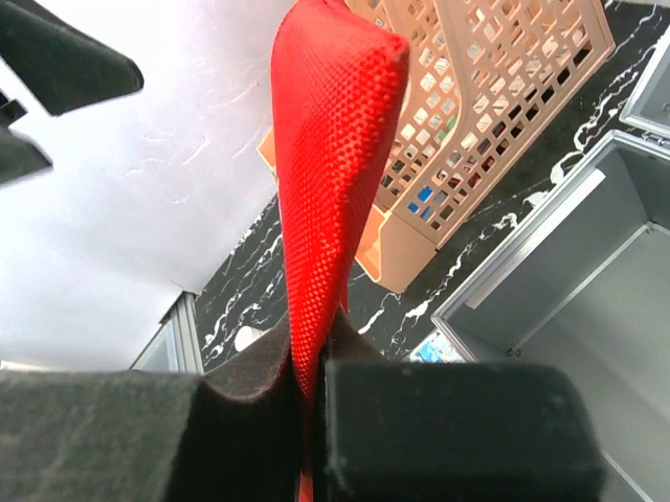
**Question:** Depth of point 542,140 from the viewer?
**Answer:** about 40.3cm

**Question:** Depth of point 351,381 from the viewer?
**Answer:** about 3.4cm

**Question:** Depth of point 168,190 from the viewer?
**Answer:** about 68.8cm

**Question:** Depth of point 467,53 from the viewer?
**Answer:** about 32.6cm

